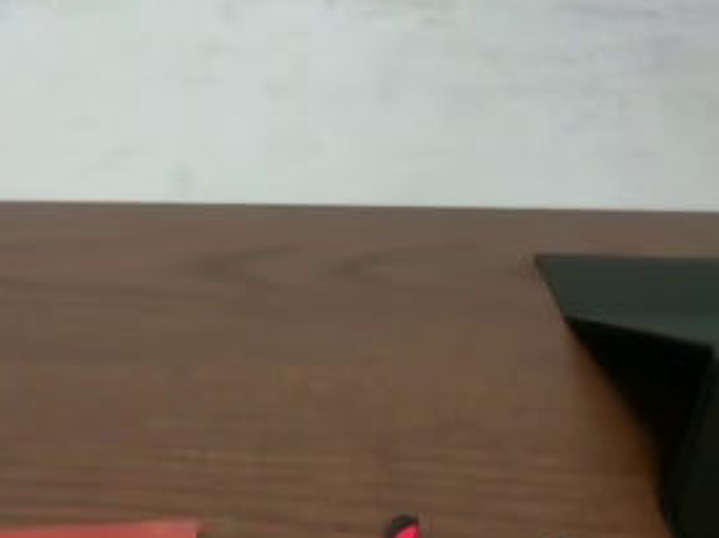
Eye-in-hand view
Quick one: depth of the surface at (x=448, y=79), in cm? 64.1cm
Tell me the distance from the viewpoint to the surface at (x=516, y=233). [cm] 60.8cm
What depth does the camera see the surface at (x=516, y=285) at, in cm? 53.7cm
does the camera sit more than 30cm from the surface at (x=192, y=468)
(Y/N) Y
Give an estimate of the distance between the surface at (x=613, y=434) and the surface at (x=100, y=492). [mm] 238mm
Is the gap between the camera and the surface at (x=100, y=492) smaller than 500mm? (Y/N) Y
